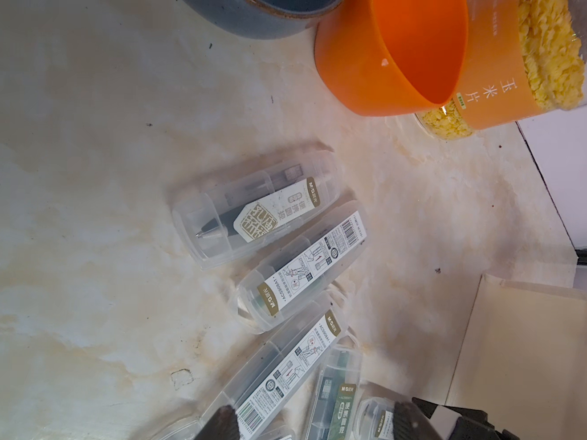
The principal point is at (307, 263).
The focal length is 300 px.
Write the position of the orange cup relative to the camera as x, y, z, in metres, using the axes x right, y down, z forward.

(0.047, -0.116, 0.193)

